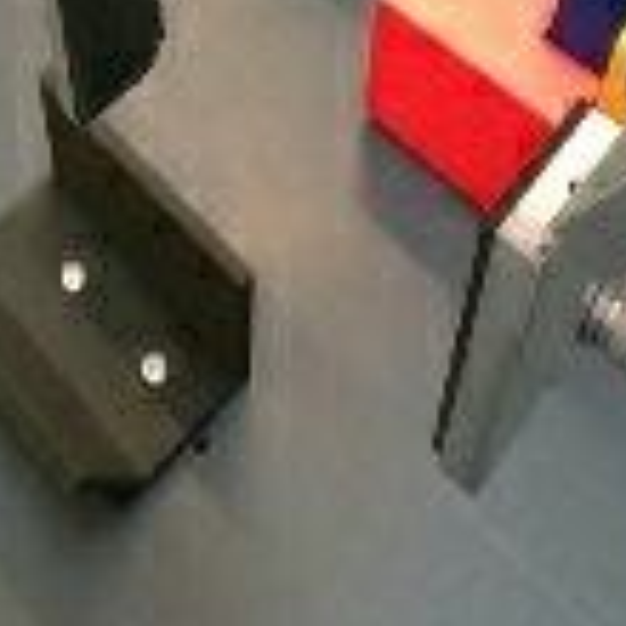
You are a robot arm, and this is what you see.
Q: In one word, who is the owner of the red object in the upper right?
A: Unknown
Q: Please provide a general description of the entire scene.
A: The photograph shows a dark angled bracket with two bright round spots on the left and a silvery metal part on the right, separated by a clear gap above a plain grey surface. A red object with a paler top lies at the upper right, with small areas of dark blue and yellow-orange near it.
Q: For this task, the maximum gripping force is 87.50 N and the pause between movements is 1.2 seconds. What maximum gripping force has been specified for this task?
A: 87.50 N
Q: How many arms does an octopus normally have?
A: Eight arms.
Q: 80cm — is the point at (31, 253) closer than that to the camera? Return JSON.
A: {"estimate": true}
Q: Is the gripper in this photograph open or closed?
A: It appears open.
